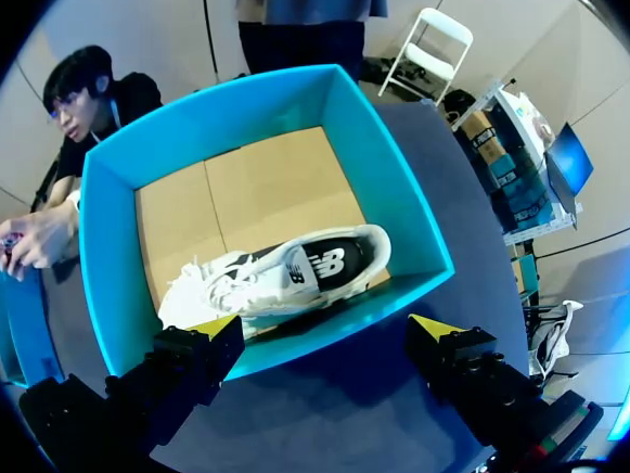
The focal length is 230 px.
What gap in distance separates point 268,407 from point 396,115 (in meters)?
0.588

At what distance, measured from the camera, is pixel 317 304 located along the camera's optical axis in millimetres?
213

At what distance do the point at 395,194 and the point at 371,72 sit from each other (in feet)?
5.795

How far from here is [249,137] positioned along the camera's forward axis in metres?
0.331

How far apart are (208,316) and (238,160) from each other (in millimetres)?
242

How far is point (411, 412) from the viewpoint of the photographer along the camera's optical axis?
281mm

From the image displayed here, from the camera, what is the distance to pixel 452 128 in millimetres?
1106

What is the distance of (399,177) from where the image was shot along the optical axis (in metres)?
0.231

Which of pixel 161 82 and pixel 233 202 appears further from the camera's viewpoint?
pixel 161 82

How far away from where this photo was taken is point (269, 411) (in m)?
0.262

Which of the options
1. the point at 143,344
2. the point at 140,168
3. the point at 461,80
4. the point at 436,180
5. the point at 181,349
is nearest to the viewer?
the point at 181,349

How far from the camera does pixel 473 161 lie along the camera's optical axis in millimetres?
1037

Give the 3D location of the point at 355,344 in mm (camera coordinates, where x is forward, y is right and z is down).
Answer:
(303, 57, 157)

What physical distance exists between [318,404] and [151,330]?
26.4 centimetres

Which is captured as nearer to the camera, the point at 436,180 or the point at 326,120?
the point at 326,120

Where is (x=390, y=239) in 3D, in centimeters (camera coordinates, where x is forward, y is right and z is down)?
(29.1, 10.0, 0.4)

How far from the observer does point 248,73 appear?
1.236 metres

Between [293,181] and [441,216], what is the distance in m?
0.272

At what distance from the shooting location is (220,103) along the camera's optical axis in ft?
0.781

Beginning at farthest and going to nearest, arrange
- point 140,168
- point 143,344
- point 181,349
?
1. point 140,168
2. point 143,344
3. point 181,349

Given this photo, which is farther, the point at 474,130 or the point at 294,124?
the point at 474,130

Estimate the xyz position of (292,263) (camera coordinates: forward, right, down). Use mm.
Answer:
(219, -22, 26)

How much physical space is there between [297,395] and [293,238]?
234mm
